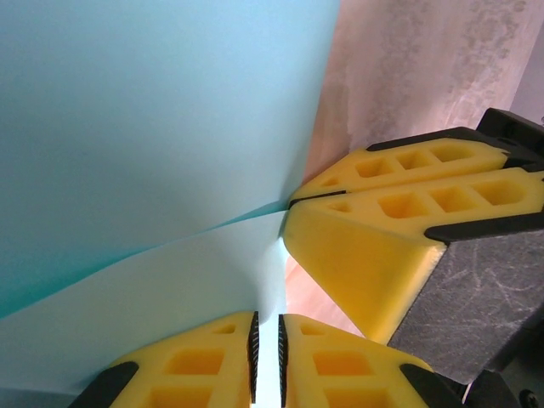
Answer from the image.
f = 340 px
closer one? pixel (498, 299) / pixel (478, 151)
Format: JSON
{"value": "pixel (498, 299)"}
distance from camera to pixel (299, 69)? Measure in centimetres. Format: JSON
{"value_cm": 8.3}
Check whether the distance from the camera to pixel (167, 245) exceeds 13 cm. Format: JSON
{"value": false}
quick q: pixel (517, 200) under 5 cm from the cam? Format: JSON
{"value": false}
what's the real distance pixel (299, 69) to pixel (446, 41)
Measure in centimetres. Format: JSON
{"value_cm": 11.9}
